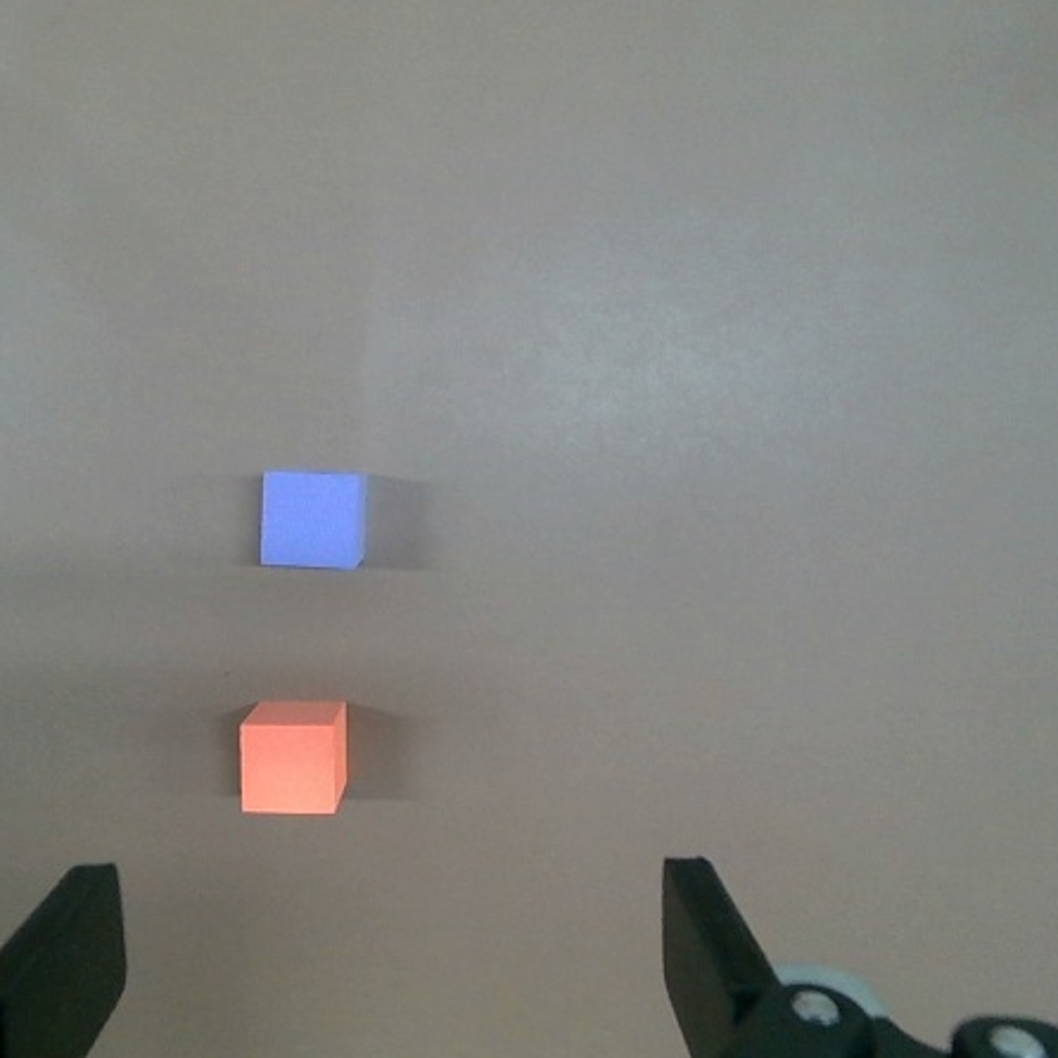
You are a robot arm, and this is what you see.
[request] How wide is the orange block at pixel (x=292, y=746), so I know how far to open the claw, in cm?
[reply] 6.9 centimeters.
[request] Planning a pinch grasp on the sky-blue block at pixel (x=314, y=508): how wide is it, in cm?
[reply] 6.5 centimeters.
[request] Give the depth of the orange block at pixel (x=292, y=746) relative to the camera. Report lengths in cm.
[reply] 60.1 centimeters.
